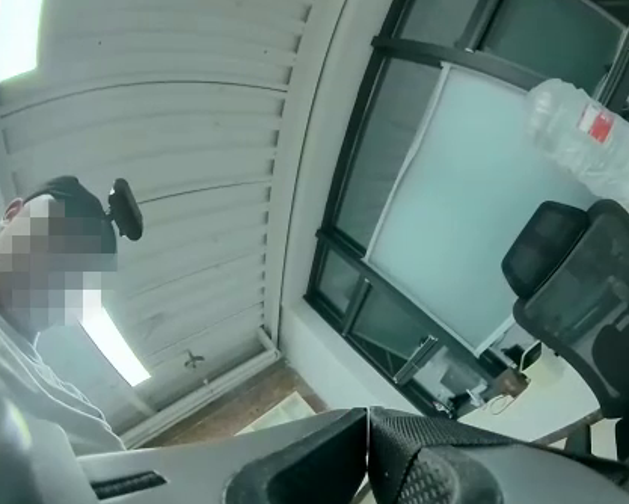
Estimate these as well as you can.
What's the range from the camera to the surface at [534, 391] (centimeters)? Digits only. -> 80.4
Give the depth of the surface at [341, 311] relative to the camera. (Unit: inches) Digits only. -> 103.5
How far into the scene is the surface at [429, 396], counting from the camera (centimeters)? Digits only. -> 185.3
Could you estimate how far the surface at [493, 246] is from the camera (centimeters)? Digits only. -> 116.3
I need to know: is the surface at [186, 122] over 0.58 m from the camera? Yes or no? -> Yes.
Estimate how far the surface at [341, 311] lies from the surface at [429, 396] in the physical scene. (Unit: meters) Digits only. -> 1.383
